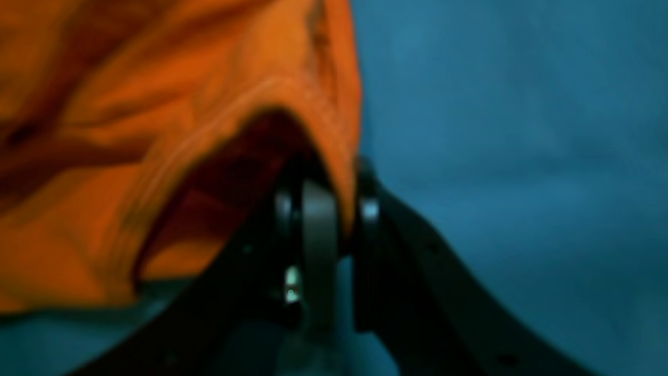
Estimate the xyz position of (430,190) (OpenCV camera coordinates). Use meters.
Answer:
(0.034, 0.001, 0.144)

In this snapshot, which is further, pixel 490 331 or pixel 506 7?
pixel 506 7

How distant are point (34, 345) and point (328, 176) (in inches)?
7.31

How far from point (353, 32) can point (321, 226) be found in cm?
10.2

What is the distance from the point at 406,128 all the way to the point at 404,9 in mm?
47

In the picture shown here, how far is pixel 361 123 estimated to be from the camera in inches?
6.19

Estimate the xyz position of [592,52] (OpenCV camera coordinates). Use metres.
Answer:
(0.083, -0.043, 0.131)

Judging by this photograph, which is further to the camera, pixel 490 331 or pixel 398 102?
pixel 398 102

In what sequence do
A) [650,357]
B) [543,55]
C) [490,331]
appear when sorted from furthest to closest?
[543,55] > [650,357] > [490,331]

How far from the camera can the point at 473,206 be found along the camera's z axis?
0.14 meters

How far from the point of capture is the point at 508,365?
0.174 ft

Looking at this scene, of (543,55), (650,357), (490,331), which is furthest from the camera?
(543,55)

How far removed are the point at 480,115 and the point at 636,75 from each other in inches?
1.83

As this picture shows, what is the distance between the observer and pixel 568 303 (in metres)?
0.12

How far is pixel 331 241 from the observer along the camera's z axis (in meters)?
0.09

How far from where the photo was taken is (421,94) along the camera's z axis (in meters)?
0.15

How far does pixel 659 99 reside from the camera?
0.400 feet

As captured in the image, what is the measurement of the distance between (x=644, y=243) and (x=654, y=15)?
0.07 m

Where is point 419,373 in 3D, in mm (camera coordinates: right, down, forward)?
(16, 35, 74)

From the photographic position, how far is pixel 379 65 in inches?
6.26

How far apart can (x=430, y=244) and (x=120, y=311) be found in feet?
0.49

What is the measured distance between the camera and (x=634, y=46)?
4.98 inches

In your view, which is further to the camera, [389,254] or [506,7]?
[506,7]
